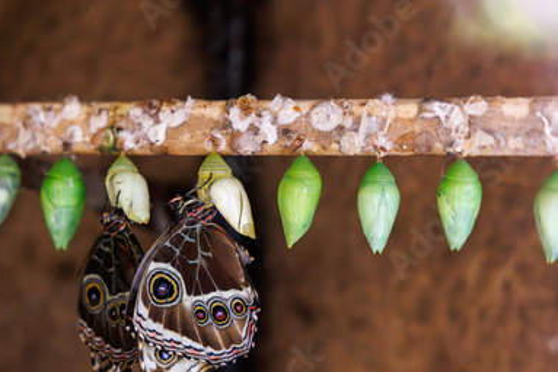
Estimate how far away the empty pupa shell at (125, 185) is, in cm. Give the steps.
Edge pixels: (121, 155), (134, 222)
True span ≈ 2.4 cm
Apparent span = √((134 - 121)² + (222 - 155)²) = 68 px
Focal length ≈ 1710 px
Depth = focal length × true span / apparent span = 1710 × 2.4 / 68 = 60.4 cm
